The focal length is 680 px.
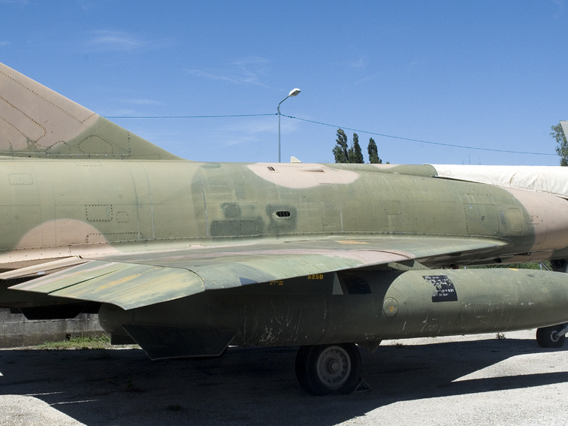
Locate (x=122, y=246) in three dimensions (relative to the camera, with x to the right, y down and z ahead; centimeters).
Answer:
(-202, 41, 831)

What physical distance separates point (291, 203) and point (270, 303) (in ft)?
7.53

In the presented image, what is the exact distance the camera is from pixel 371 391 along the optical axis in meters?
8.54

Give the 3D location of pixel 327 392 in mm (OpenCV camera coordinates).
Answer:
(513, 2185, 8269)

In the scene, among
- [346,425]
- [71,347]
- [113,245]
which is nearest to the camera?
[346,425]

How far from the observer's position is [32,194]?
26.2ft

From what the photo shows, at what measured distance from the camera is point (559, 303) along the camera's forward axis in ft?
30.0

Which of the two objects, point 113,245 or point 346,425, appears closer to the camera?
point 346,425

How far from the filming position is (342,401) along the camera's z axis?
26.2 ft

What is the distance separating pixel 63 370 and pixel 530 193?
8.09m

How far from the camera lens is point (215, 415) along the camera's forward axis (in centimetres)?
734

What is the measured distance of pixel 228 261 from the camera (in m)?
6.88

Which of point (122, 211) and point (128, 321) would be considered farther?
point (122, 211)

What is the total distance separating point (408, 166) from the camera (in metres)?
11.1

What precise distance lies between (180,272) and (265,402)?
2.60m

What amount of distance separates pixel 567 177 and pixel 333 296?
6.53 metres

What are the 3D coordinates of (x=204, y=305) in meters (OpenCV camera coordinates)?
(-0.86, 1.00, 7.25)

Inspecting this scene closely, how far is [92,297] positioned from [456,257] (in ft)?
21.4

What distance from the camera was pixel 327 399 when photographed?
26.6 feet

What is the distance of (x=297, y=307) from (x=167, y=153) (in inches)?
128

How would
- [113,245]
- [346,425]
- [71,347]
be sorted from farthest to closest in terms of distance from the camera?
1. [71,347]
2. [113,245]
3. [346,425]

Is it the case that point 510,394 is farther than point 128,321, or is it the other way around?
point 510,394

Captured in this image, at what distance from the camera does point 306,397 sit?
8181mm
